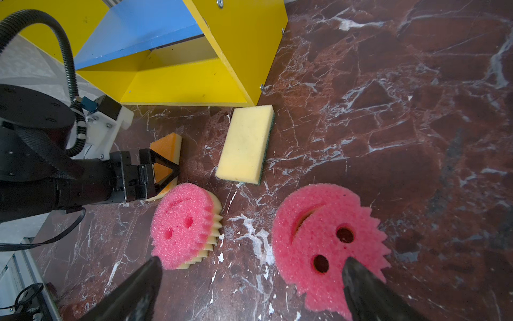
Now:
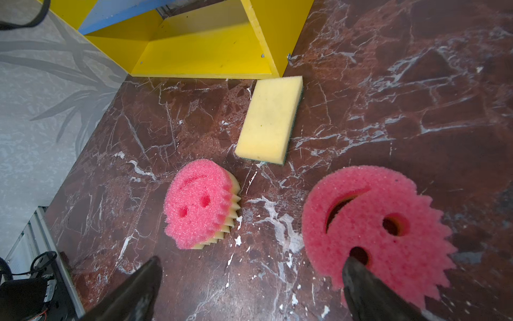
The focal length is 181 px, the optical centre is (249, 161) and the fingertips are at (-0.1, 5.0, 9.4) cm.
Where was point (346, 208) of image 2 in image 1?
[306, 221]
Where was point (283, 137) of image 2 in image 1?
[257, 159]
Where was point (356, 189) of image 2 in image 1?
[314, 204]
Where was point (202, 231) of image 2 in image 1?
[186, 251]
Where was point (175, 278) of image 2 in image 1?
[163, 299]
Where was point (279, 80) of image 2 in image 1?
[252, 108]
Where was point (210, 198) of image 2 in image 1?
[193, 219]
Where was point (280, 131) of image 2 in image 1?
[254, 154]
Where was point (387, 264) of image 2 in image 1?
[339, 268]
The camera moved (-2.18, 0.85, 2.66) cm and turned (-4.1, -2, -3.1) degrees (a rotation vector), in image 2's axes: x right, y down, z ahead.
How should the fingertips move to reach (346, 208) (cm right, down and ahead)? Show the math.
Same point in image 1: (306, 221)
Lens distortion: small
Corrected for the turn = (306, 221) rotated by (4.1, 2, 3.1) degrees = (309, 211)
Parallax in x = 309 − 346 = -37 px
Pixels from centre = 309 − 249 = 60 px
Depth = (focal length × move right − pixels from centre × move ahead) ÷ parallax = (181 × (-2.18) − 60 × 2.66) ÷ (-37) = (-394.58 − 159.6) ÷ (-37) = -554.18 ÷ (-37) = 15.0 cm
Right of the camera ≈ 8.0 cm
Down from the camera ≈ 3.6 cm
From the fingertips = (right, down, depth) − fingertips = (8.0, 3.6, 15.0) − (-0.1, 5.0, 9.4) = (8.1, -1.4, 5.6) cm
If I closed now, would that point be between the fingertips? no
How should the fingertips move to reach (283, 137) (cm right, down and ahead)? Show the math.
Same point in image 1: (257, 159)
Lens distortion: small
Corrected for the turn = (257, 159) rotated by (4.1, 2, 3.1) degrees = (264, 147)
Parallax in x = 264 − 283 = -19 px
Pixels from centre = 264 − 249 = 15 px
Depth = (focal length × move right − pixels from centre × move ahead) ÷ parallax = (181 × (-2.18) − 15 × 2.66) ÷ (-19) = (-394.58 − 39.9) ÷ (-19) = -434.48 ÷ (-19) = 22.9 cm
Right of the camera = (x − centre x) × depth ÷ focal length = (283 − 249) × 22.9 ÷ 181 = 4.3 cm
Down from the camera = (y − centre y) × depth ÷ focal length = (137 − 161) × 22.9 ÷ 181 = -3.0 cm
From the fingertips = (right, down, depth) − fingertips = (4.3, -3.0, 22.9) − (-0.1, 5.0, 9.4) = (4.4, -8.0, 13.5) cm
If I closed now, would that point be between the fingertips? no
